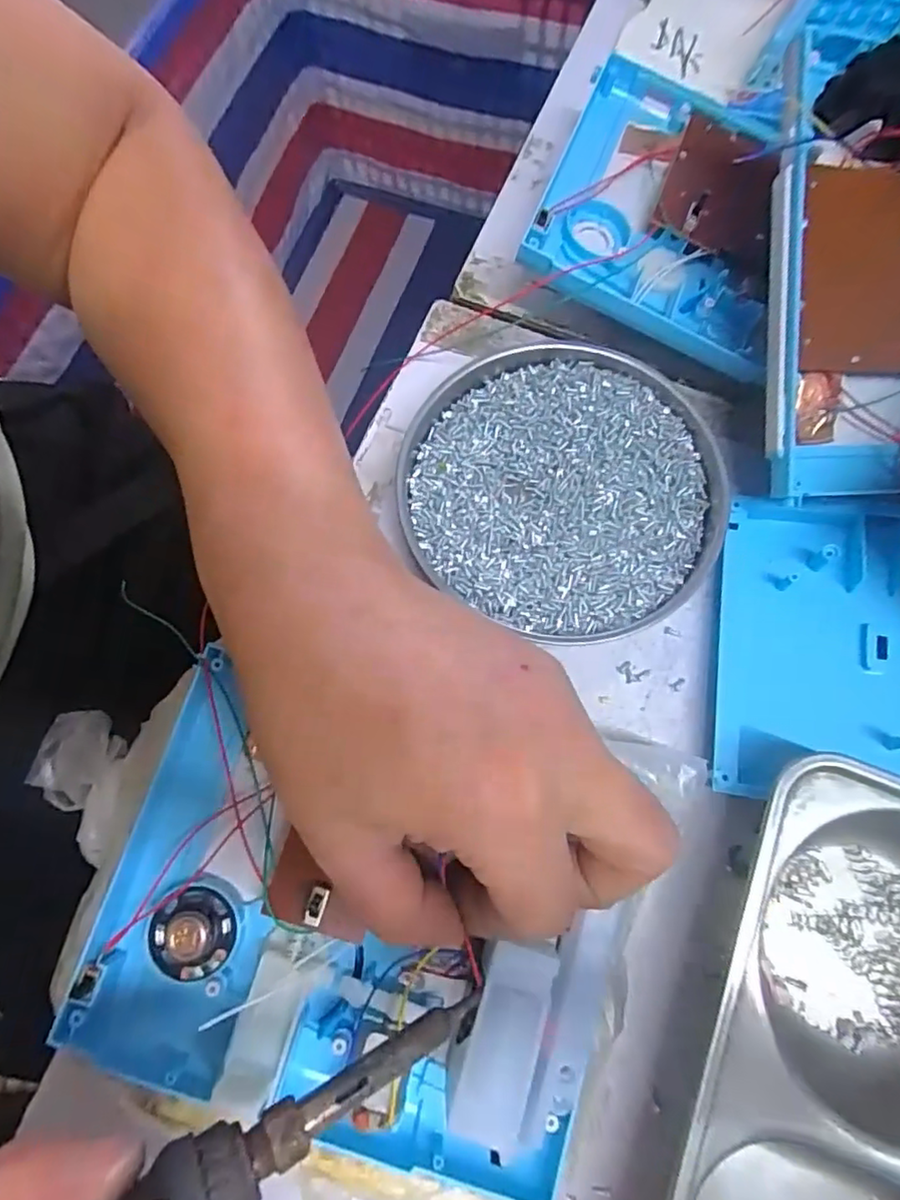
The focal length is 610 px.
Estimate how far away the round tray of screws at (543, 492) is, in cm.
27.1
